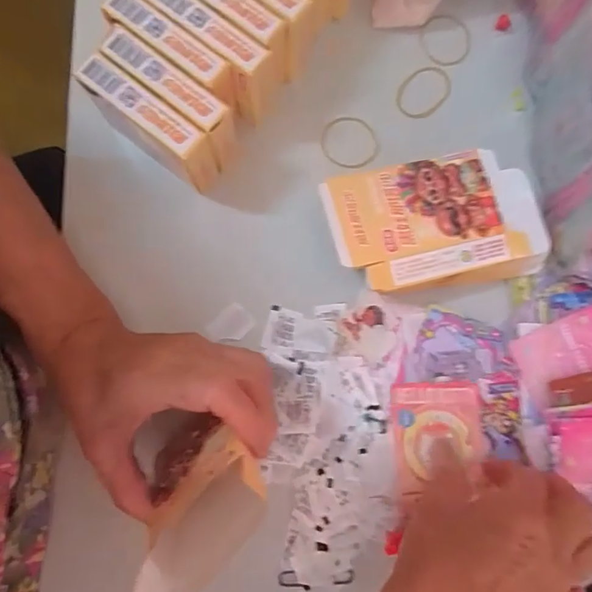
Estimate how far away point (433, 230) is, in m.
0.312
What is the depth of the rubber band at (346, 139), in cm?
35.7
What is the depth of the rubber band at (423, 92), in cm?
37.0
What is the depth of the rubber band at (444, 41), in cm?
37.4
